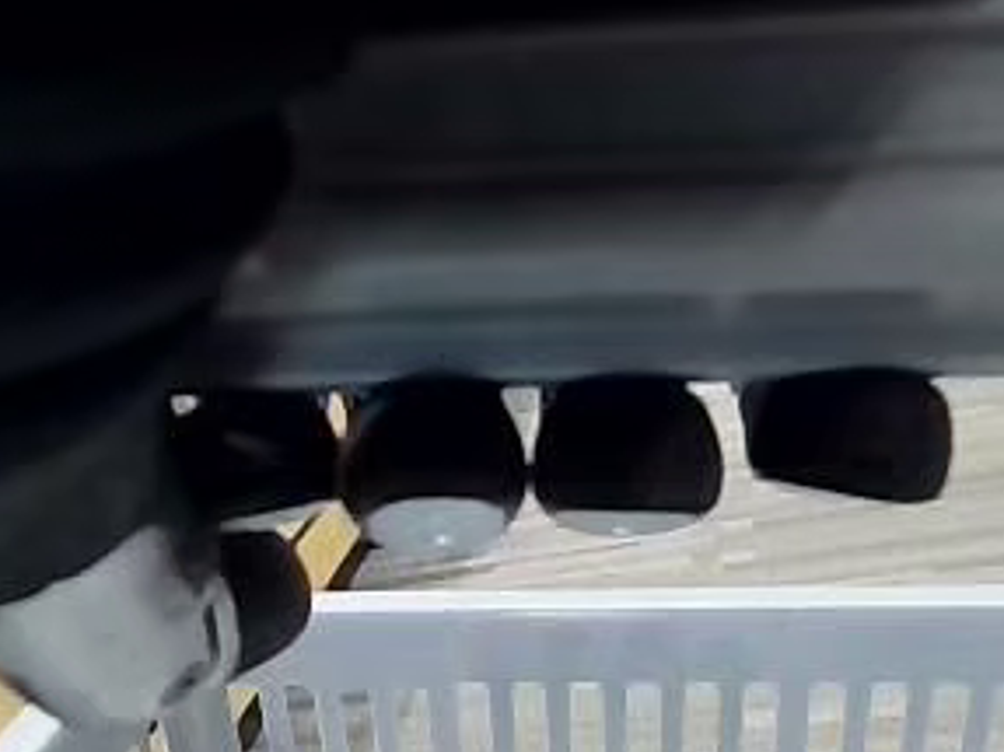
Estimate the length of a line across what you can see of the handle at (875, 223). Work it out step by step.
Physical size: about 2.3 cm
Edges: (871, 8), (878, 364)
Size in the image = sqrt((878 - 871)^2 + (364 - 8)^2) = 356 px
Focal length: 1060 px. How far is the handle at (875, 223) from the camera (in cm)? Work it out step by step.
Distance = focal length * physical size / size in the image = 1060 * 2.3 / 356 = 6.8 cm
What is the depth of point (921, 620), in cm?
27.3
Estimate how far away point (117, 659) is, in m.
0.091
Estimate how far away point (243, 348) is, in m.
0.082
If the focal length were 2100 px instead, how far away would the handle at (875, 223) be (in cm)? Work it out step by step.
Distance = focal length * physical size / size in the image = 2100 * 2.3 / 356 = 13.6 cm
